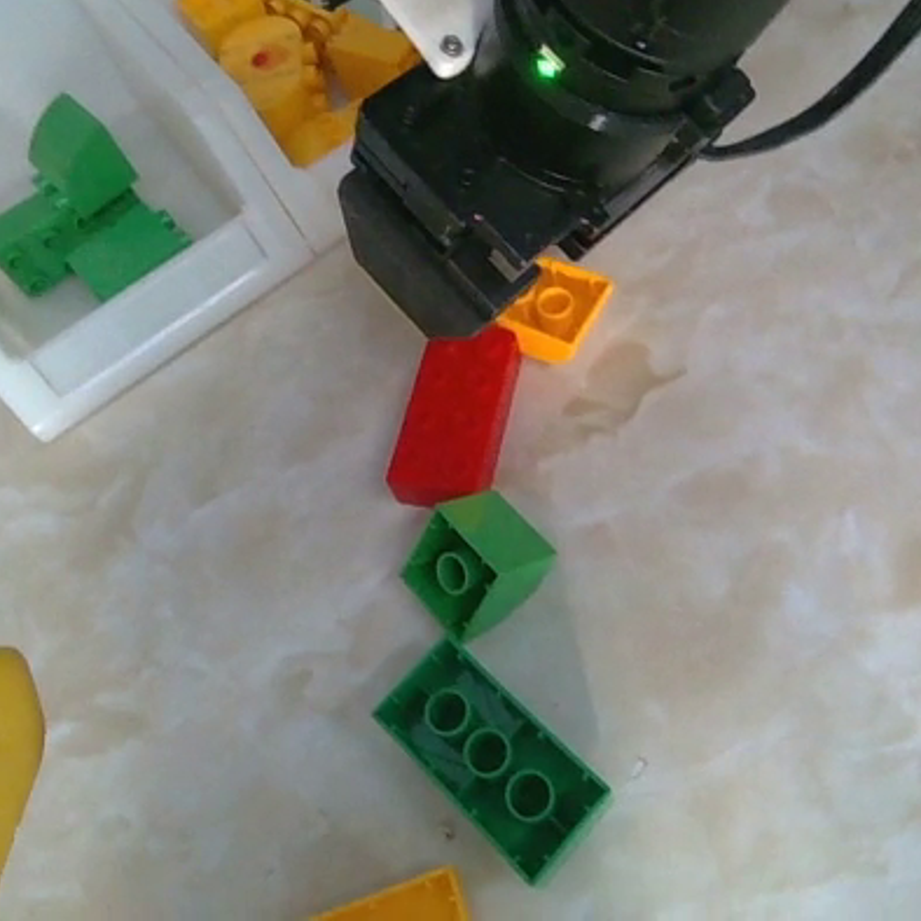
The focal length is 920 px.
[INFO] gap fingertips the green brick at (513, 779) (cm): 17
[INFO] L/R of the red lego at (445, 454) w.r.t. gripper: left
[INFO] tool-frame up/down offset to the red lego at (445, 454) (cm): 9 down
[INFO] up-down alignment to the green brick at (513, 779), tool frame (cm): 14 down
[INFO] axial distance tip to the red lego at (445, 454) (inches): 8
